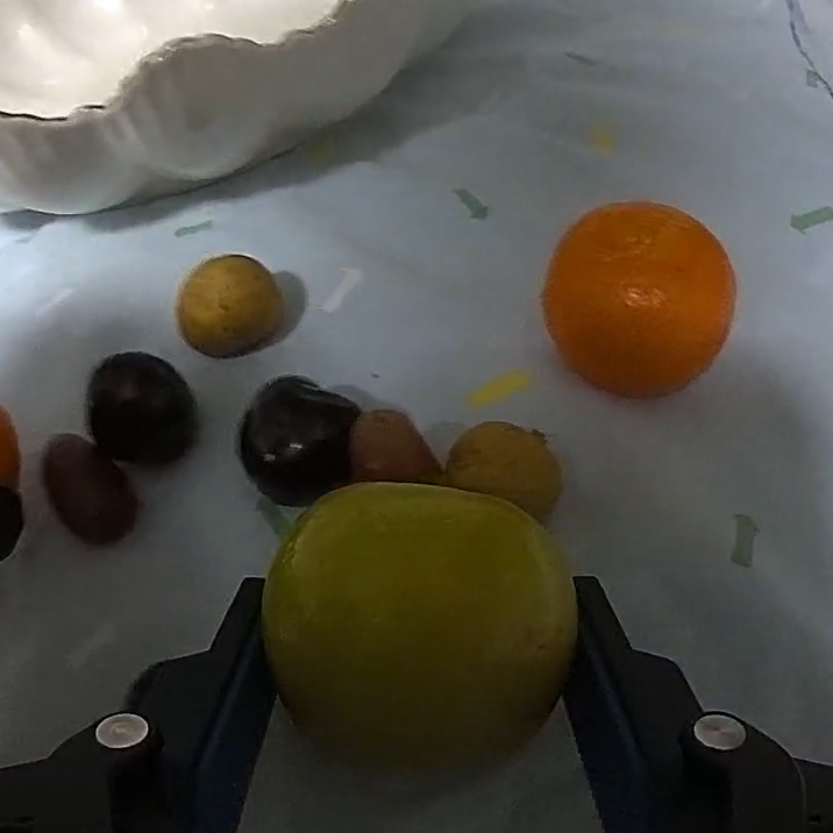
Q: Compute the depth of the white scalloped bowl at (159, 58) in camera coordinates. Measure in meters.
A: 0.151 meters.
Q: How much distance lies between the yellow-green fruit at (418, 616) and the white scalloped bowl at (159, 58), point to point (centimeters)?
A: 14.1 centimeters.
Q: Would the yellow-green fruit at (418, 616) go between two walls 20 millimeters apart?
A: No.
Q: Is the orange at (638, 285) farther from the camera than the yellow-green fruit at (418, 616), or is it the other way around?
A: The orange.
